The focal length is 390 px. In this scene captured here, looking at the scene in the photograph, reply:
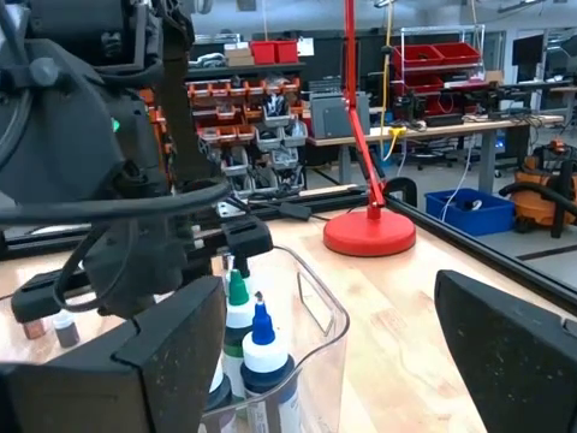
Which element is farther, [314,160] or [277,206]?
[314,160]

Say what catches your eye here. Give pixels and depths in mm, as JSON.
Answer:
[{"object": "tray", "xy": [305, 295], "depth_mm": 474}]

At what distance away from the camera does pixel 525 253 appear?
230.2 cm

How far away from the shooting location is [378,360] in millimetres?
353

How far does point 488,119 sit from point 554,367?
3073 mm

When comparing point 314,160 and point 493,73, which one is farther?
point 493,73

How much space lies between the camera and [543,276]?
1.456ft

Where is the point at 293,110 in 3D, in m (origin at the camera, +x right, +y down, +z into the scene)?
(0.033, -0.622, 2.269)

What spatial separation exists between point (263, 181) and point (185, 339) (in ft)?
7.524

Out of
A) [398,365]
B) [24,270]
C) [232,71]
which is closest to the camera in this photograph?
[398,365]

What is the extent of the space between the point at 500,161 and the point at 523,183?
3.272 feet

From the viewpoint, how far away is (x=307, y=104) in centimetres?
235.0

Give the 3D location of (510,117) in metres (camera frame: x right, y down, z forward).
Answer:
(1.618, -0.723, 2.782)

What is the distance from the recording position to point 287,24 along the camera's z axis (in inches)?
173.28

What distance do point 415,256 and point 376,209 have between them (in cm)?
10.7

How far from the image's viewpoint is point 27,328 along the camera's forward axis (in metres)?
0.433

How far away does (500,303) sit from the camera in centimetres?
7.9

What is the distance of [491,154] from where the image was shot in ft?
9.359
